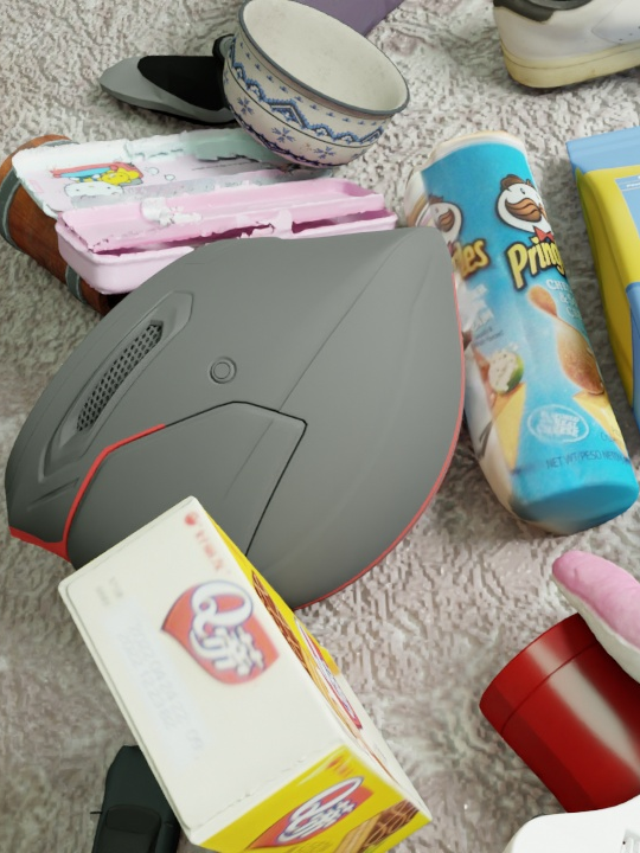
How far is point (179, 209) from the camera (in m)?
0.640
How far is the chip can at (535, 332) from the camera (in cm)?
60.4
